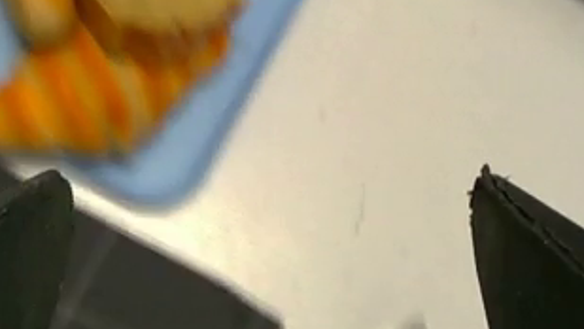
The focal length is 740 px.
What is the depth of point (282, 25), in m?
0.478
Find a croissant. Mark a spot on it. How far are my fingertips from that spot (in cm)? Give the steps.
Where the fingertips would meet: pixel (271, 190), depth ≈ 14.9 cm
Croissant: pixel (72, 97), depth ≈ 38.2 cm
Forward = object depth - fingertip depth = 38.2 - 14.9 = 23.3 cm
Right of the fingertips ≈ -11.3 cm
Down from the fingertips ≈ -2.2 cm
Straight-line distance = √(forward² + right² + down²) = √(23.3² + (-11.3)² + (-2.2)²) = 26.0 cm
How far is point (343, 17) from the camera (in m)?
0.495
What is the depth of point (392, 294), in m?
0.450
